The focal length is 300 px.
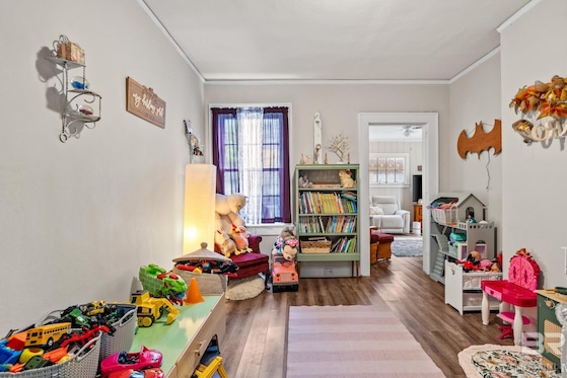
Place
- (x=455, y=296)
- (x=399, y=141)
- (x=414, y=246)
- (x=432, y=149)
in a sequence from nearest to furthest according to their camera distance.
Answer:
1. (x=455, y=296)
2. (x=432, y=149)
3. (x=414, y=246)
4. (x=399, y=141)

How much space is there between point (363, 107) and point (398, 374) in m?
3.21

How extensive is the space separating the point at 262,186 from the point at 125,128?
2254mm

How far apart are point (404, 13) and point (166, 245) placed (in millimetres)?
2856

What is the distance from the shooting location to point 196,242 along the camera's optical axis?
310 cm

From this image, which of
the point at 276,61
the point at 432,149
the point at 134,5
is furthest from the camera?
the point at 432,149

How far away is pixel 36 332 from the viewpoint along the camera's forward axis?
3.56 feet

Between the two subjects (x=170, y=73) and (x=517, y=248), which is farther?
(x=170, y=73)

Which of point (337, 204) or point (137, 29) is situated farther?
point (337, 204)

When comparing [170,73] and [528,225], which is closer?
[528,225]

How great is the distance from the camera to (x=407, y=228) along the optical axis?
305 inches

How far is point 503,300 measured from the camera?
223 centimetres

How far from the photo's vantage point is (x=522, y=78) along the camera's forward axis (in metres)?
2.31

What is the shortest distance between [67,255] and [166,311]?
1.94 feet

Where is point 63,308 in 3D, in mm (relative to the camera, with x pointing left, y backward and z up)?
(1031, -1481, -561)

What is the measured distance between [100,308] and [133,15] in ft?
6.47

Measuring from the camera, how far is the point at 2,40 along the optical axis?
3.80 feet

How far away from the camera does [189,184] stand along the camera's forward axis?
10.5 feet

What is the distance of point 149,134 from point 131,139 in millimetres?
317

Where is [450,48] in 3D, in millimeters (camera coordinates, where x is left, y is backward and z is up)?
(-1764, -3043, 1485)

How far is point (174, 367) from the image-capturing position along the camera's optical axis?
51.7 inches

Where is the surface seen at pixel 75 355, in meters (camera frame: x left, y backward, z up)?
(0.64, -0.98, -0.52)

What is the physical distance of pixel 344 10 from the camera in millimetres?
2387
